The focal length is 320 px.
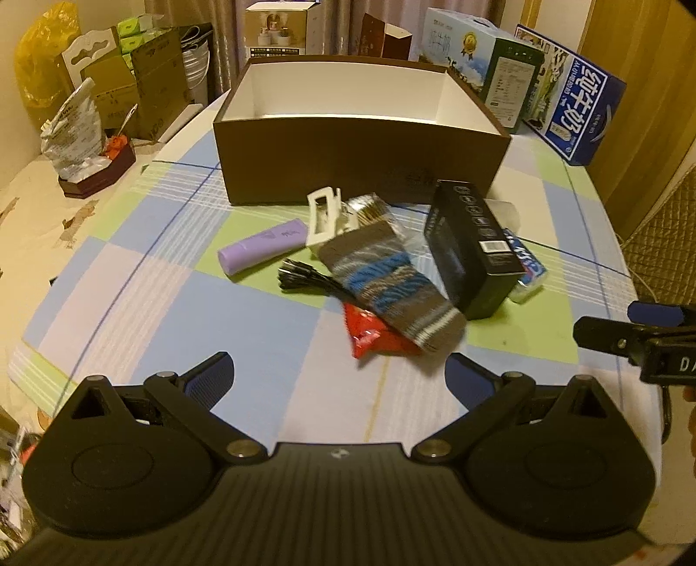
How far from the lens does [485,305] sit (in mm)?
294

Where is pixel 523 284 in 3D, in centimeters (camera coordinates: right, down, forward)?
(20.3, 0.9, 31.7)

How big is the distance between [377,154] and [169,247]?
0.275 meters

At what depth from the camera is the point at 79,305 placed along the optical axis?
11.54 inches

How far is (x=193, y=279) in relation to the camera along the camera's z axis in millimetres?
330

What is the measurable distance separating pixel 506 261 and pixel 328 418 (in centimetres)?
20.8

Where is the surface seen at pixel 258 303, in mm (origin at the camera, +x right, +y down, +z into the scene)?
(-82, 27, 319)

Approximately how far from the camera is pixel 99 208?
2.517 ft

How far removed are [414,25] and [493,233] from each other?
1422 millimetres

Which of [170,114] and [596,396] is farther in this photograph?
[170,114]

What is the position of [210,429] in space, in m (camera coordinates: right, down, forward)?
(-0.030, 0.035, 0.065)

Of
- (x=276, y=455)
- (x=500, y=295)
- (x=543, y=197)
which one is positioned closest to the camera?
(x=276, y=455)

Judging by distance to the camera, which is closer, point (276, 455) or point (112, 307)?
point (276, 455)

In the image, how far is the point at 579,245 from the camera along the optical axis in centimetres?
40.5

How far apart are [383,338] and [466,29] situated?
0.607 meters

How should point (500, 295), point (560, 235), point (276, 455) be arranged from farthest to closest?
1. point (560, 235)
2. point (500, 295)
3. point (276, 455)

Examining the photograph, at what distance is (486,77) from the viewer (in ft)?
1.547

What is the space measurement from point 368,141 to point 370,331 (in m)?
0.216

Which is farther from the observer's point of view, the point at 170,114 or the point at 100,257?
the point at 170,114

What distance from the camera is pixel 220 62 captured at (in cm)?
127.1

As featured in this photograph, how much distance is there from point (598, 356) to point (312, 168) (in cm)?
42.2

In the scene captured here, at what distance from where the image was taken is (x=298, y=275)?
317 mm

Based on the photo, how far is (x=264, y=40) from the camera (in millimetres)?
511
